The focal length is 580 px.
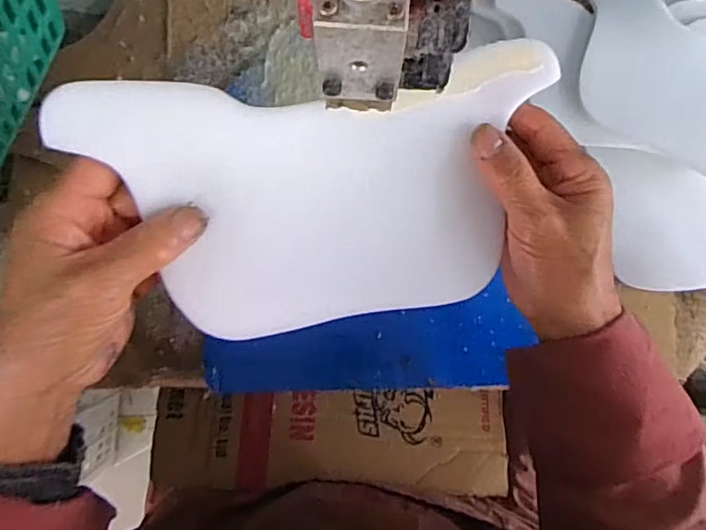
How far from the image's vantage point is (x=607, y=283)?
31.9 centimetres

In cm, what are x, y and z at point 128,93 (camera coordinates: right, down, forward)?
(-10.5, -8.1, 27.6)

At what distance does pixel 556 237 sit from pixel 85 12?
48.9 cm

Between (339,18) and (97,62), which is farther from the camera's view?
(97,62)

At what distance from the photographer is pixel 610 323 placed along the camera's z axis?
318 millimetres

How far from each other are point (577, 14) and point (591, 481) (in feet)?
1.353

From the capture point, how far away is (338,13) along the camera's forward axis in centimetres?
20.7

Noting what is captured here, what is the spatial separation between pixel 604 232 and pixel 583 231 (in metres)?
0.015

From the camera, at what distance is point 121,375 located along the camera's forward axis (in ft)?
1.627

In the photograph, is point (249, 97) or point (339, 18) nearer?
point (339, 18)

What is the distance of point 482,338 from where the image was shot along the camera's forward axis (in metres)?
0.508

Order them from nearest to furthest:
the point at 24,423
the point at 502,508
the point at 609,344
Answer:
the point at 24,423 → the point at 609,344 → the point at 502,508

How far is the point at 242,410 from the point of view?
581mm

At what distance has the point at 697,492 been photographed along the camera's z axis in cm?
31.9

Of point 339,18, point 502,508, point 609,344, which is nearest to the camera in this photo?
point 339,18

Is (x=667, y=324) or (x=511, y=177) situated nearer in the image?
(x=511, y=177)

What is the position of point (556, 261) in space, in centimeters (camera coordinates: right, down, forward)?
(11.0, -0.2, 30.7)

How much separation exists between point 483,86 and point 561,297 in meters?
0.125

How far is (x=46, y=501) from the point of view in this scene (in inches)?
11.80

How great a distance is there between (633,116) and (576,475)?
1.100ft

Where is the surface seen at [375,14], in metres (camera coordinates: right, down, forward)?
(0.008, -0.090, 0.208)

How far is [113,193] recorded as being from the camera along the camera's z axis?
299 millimetres

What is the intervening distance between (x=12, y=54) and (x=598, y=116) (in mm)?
462
